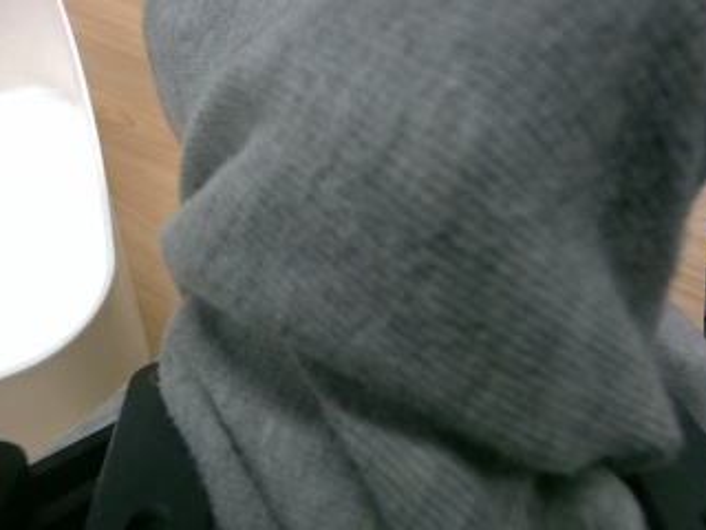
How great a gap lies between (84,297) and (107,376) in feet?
0.316

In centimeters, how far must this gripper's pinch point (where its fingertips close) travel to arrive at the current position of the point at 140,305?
18.7

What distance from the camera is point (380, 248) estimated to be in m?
0.052

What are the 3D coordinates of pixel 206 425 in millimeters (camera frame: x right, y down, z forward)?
(-21, 23, 67)

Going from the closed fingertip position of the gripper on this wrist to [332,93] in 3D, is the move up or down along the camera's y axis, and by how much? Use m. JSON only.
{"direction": "up", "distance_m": 0.025}

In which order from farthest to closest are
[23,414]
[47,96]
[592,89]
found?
[47,96]
[23,414]
[592,89]

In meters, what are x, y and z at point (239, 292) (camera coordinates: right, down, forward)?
(-0.014, 0.003, 0.060)

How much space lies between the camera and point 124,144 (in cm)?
31.8

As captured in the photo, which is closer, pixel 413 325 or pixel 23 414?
pixel 413 325

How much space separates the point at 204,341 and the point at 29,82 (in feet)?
1.216

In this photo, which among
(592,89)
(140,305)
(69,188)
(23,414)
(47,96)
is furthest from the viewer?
(47,96)

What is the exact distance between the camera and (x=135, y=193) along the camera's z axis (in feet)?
0.974

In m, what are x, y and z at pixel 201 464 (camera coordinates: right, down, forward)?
(-0.020, 0.026, 0.062)

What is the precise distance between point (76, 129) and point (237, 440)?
0.331 metres

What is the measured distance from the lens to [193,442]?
0.212 feet

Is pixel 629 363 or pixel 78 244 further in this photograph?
pixel 78 244

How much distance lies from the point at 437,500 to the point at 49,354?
0.133m

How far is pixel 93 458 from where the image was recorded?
0.070 meters

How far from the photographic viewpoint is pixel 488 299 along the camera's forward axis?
0.168ft

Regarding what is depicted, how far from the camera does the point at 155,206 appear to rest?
0.962 ft

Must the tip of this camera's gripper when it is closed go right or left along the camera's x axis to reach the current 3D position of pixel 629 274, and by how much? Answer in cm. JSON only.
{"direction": "right", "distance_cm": 2.9}

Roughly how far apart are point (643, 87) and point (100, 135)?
13.61 inches

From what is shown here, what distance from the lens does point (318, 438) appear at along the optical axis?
0.205 feet

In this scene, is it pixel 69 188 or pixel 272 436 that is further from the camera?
pixel 69 188

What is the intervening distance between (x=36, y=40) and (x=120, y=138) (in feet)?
0.273

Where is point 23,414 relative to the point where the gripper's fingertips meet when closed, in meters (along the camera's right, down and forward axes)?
(-0.118, 0.046, 0.048)

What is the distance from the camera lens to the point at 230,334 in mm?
68
